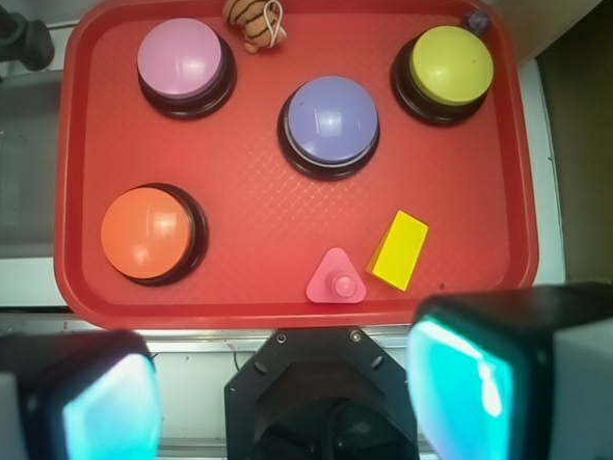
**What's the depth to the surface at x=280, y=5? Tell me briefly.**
The surface at x=280, y=5 appears at a camera distance of 28.1cm.

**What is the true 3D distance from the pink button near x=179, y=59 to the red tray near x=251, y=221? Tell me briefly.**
The estimated distance from the red tray near x=251, y=221 to the pink button near x=179, y=59 is 14.3cm.

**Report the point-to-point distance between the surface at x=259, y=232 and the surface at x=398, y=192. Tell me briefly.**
The distance separating the surface at x=259, y=232 and the surface at x=398, y=192 is roughly 12.4cm.

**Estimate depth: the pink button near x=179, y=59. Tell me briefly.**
The z-distance from the camera to the pink button near x=179, y=59 is 26.2cm.

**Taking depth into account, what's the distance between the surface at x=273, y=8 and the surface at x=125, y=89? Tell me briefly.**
The real-world distance between the surface at x=273, y=8 and the surface at x=125, y=89 is approximately 14.9cm.

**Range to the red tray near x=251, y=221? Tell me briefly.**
The distance from the camera to the red tray near x=251, y=221 is 28.9cm.

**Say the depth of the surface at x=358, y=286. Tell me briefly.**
The z-distance from the camera to the surface at x=358, y=286 is 28.2cm.

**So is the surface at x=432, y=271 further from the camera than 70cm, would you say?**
No.

